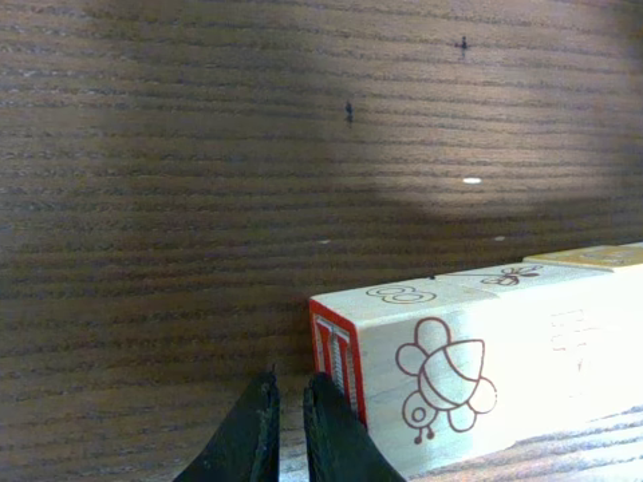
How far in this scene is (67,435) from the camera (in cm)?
8.5

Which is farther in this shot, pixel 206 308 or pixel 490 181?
pixel 490 181

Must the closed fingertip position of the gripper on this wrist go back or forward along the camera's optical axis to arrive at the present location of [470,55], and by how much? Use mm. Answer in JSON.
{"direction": "forward", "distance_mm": 22}

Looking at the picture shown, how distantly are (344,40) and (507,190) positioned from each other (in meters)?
0.059

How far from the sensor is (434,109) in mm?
114

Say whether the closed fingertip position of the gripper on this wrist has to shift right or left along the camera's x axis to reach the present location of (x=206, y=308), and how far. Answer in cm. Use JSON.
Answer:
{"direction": "left", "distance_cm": 1.8}

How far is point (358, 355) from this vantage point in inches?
3.03

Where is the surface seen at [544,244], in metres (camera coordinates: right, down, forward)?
(0.063, 0.001, 0.127)

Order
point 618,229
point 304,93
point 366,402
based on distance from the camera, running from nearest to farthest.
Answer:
point 366,402, point 304,93, point 618,229

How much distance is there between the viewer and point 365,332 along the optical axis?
7.6 cm

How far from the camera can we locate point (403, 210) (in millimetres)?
111

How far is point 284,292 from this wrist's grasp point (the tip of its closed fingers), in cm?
2.3

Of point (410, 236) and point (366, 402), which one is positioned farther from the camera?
point (410, 236)

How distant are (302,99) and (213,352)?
0.061 m

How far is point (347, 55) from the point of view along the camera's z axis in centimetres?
10.5

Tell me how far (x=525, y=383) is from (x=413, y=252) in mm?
39

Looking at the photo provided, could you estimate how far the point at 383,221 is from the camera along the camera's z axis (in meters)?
0.109

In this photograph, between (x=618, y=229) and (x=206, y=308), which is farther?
(x=618, y=229)

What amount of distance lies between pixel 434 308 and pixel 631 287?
0.046 metres

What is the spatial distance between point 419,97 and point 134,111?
0.069 metres

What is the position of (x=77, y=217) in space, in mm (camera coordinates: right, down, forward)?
(-50, -5, 85)

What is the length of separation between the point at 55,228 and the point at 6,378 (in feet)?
0.102

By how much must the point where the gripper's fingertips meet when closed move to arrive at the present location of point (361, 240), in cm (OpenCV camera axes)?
(1.6, -3.4, 1.2)

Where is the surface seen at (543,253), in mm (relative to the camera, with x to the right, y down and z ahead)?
(62, 4, 127)

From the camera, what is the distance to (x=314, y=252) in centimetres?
10.3

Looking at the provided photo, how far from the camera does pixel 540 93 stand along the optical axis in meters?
0.125

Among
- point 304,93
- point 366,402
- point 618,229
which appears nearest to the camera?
point 366,402
